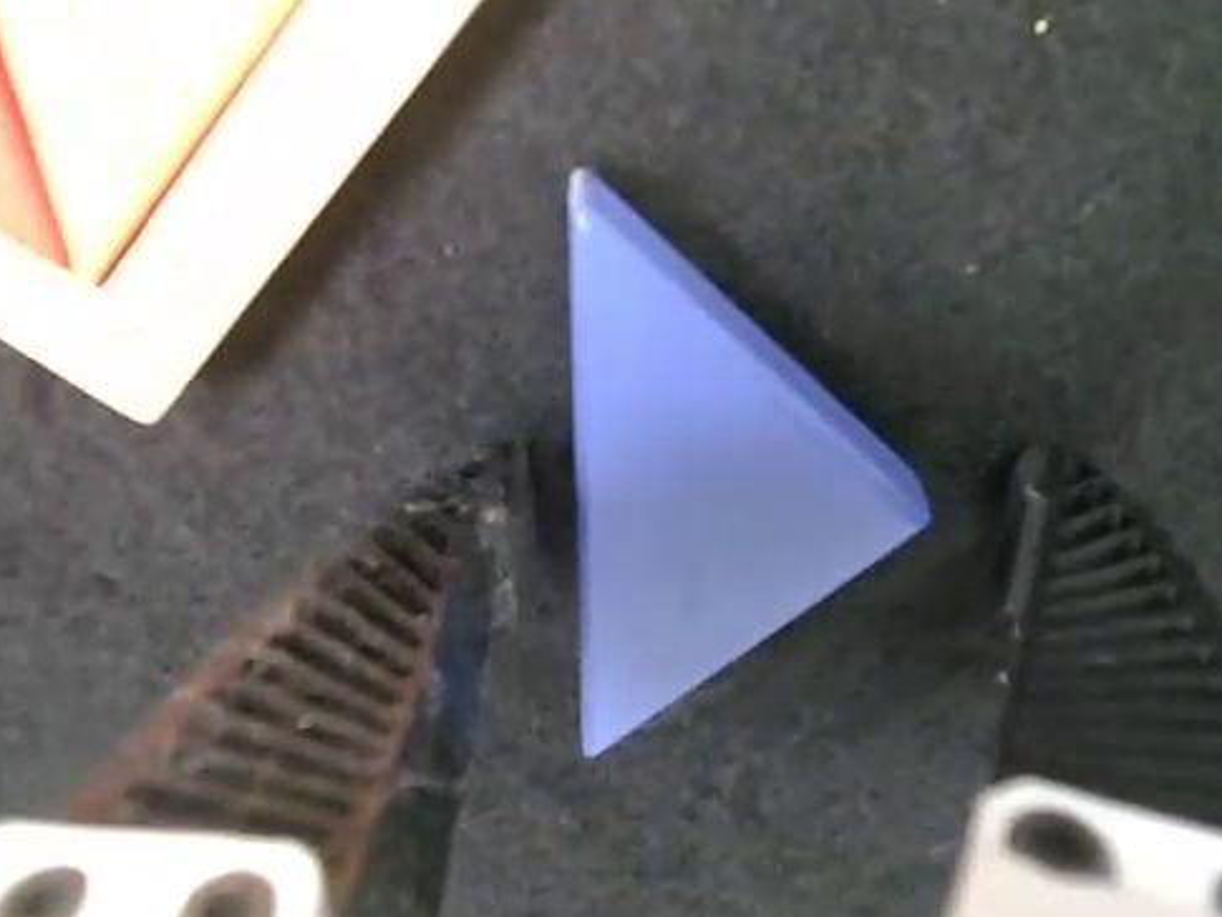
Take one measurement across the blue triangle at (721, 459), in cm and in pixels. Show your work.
True size ≈ 3.1 cm
Opposite edges: (577, 463), (892, 455)
Size in the image = √((892 - 577)² + (463 - 455)²) = 315 px
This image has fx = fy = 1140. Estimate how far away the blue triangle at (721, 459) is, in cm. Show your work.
Depth = focal length × true size / size in the image = 1140 × 3.1 / 315 = 11.2 cm
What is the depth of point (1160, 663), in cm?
9.1
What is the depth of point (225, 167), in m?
0.096
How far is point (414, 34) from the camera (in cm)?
9.0
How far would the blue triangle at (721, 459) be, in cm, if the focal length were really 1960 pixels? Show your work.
Depth = focal length × true size / size in the image = 1960 × 3.1 / 315 = 19.3 cm
